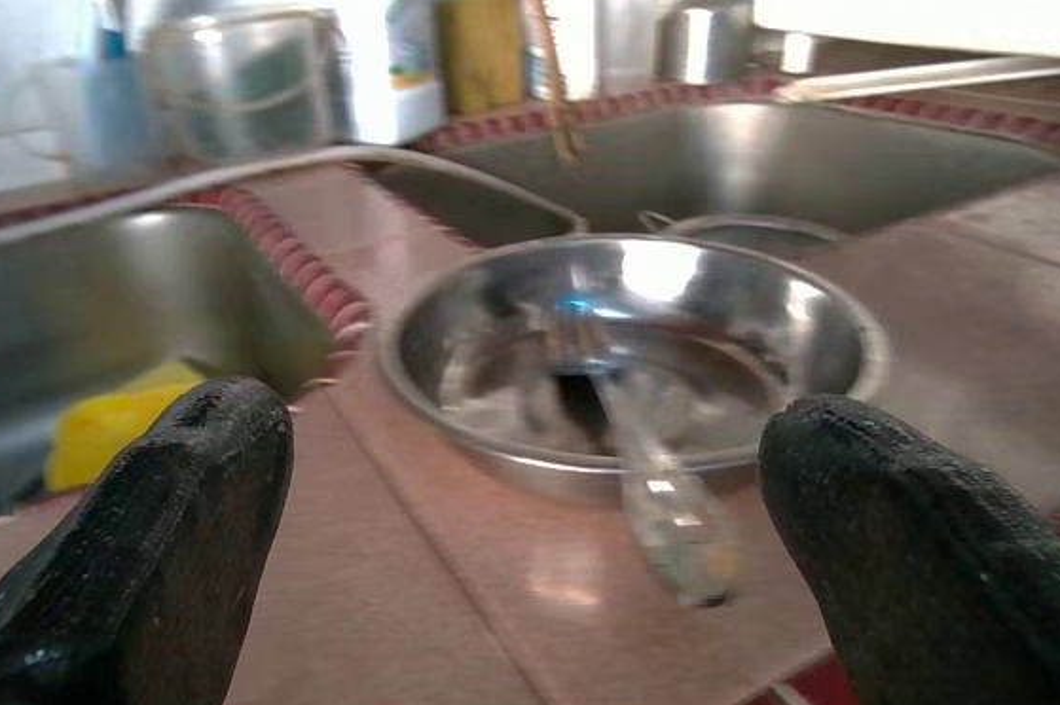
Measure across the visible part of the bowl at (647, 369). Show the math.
Actual span: about 13.3 cm
Edge pixels: (383, 369), (884, 369)
Span in the image = 884 - 383 = 501 px
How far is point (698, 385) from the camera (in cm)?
24.8
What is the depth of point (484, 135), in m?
0.603
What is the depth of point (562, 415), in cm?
24.1
